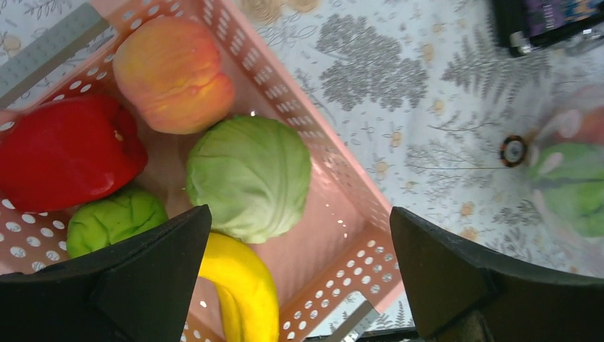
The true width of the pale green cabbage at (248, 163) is 8.8cm.
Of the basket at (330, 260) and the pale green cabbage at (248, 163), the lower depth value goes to the pale green cabbage.
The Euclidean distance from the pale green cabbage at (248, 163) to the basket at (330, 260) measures 17.1cm.
